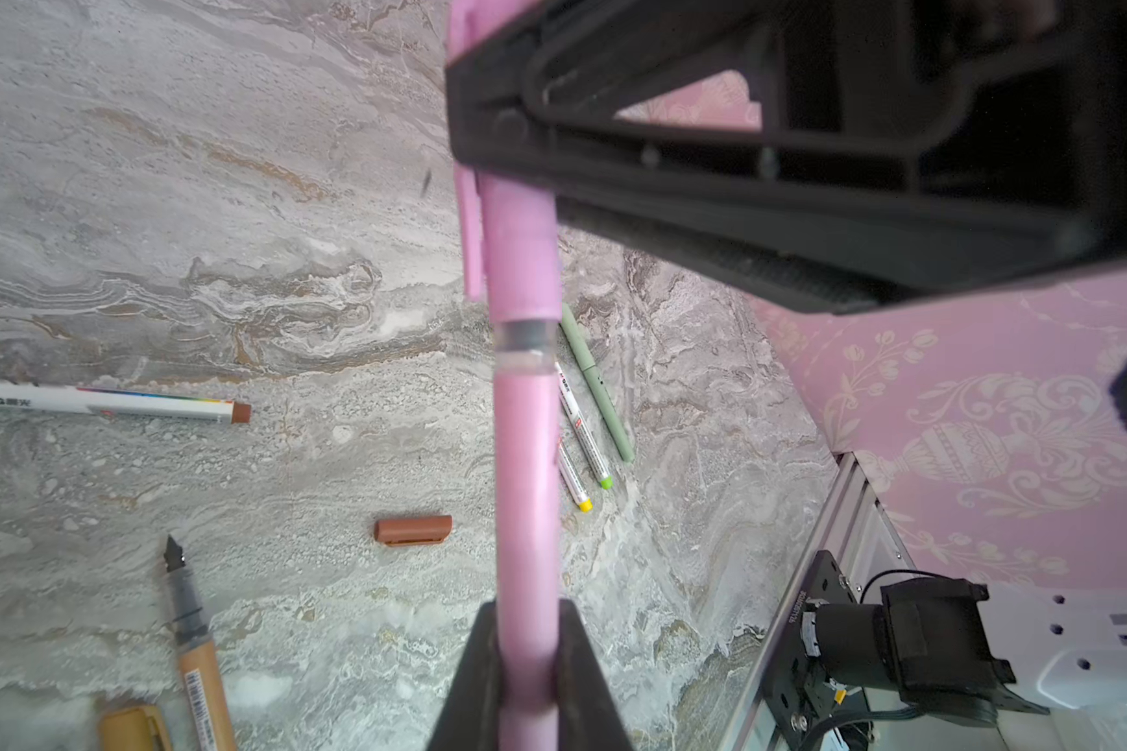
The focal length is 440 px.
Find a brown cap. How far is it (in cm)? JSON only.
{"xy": [399, 532], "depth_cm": 23.9}
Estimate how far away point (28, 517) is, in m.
0.171
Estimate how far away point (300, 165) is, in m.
0.290
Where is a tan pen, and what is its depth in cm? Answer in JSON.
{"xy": [196, 646], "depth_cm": 17.8}
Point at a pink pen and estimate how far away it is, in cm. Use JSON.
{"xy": [512, 257], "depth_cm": 7.1}
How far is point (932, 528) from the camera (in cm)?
60.7
